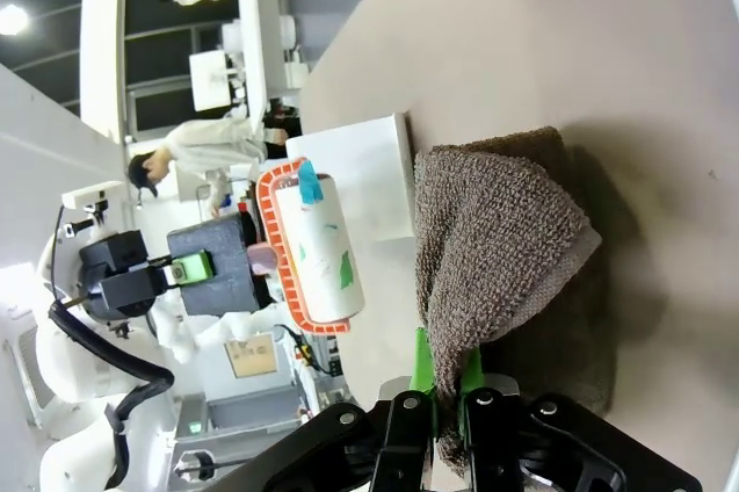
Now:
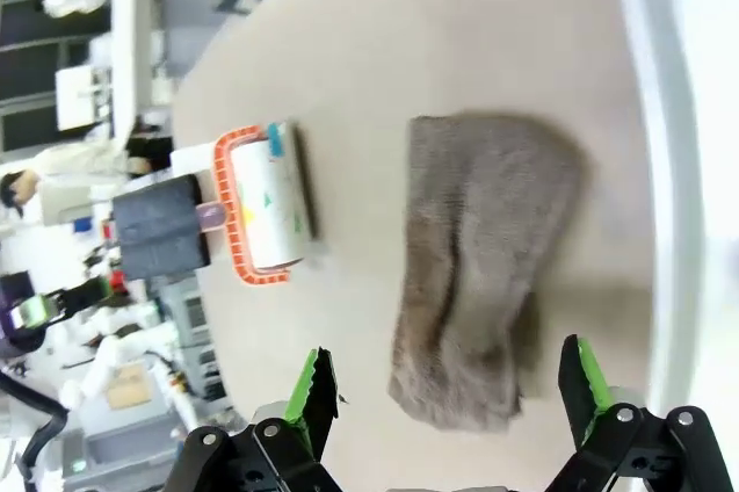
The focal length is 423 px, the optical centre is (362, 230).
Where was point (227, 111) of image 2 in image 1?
[347, 102]
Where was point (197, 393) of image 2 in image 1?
[321, 368]
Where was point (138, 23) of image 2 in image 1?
[263, 11]
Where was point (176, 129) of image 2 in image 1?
[302, 116]
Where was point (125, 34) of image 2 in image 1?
[251, 21]
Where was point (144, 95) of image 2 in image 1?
[275, 80]
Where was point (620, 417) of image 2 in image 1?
on the gripper
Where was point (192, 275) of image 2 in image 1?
hidden
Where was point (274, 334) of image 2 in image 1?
[387, 323]
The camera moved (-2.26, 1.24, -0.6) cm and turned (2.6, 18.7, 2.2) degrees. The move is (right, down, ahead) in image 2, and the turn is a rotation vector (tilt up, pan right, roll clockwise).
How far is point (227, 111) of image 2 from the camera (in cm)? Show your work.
Match in image 1: (347, 102)
Lens distortion: too large to triangulate
Depth: about 48.5 cm
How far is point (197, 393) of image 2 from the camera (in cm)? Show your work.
Match in image 1: (321, 368)
Lens distortion: too large to triangulate
Depth: about 193.7 cm
